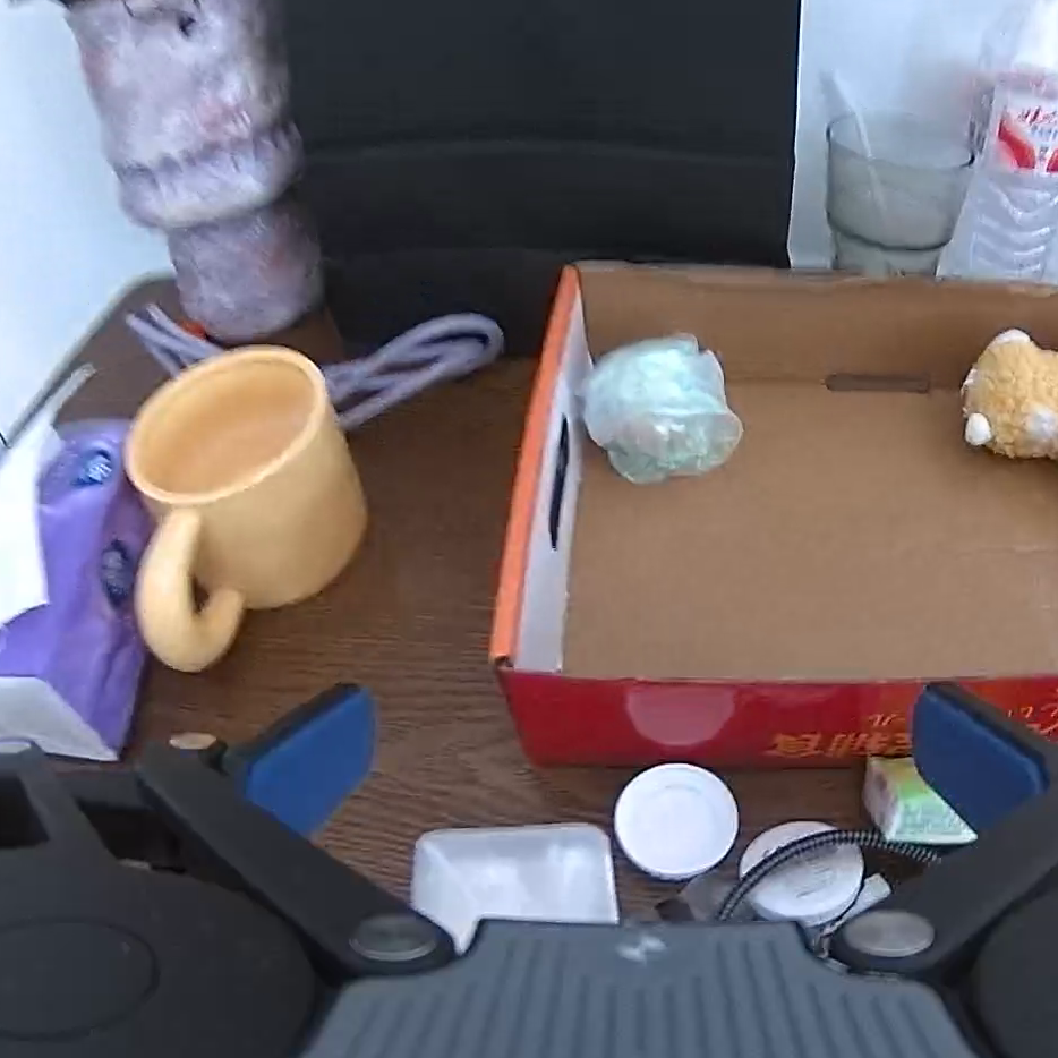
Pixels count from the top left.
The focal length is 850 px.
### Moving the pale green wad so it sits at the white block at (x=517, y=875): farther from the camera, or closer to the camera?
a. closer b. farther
a

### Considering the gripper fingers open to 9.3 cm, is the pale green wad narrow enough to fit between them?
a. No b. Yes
b

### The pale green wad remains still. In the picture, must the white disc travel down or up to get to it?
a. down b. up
b

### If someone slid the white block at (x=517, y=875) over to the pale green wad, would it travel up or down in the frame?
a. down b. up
b

